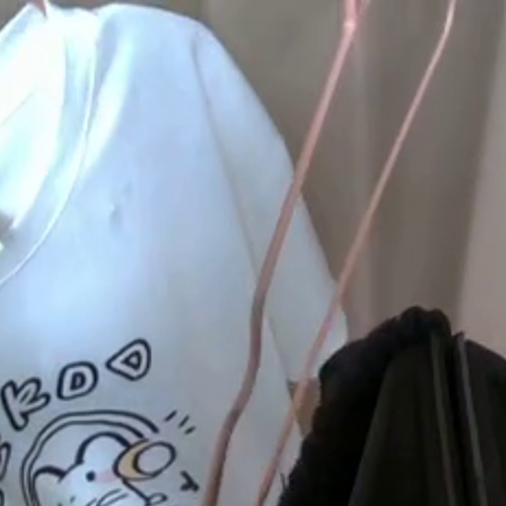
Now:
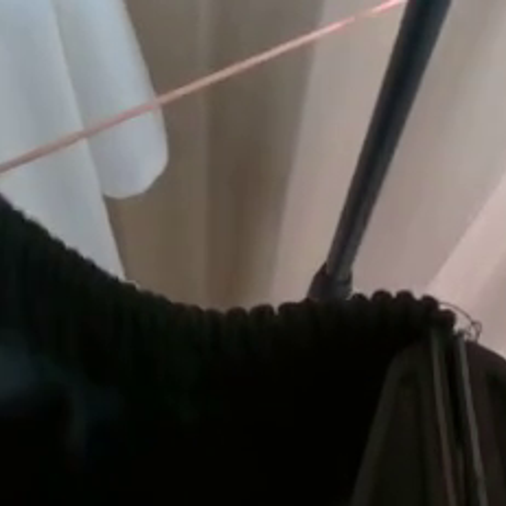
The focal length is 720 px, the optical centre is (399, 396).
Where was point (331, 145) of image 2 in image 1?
[493, 295]
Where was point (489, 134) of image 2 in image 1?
out of view
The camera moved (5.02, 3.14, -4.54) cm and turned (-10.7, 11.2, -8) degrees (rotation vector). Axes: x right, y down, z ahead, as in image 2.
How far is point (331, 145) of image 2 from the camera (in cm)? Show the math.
Match in image 1: (493, 295)
Lens distortion: small
Corrected for the turn = (493, 295) rotated by (10.7, -11.2, 8) degrees = (376, 159)
Parallax in x = 376 - 331 = 45 px
Pixels from centre = 376 - 399 = -23 px
Depth = (focal length * move right - pixels from centre * move ahead) / parallax = (720 * 5.02 - (-23) * (-4.54)) / 45 = (3614.4 - 104.42) / 45 = 3509.98 / 45 = 78.0 cm
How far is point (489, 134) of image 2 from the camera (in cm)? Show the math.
Match in image 1: out of view, so can't triangulate
Estimated depth ≈ 75.6 cm
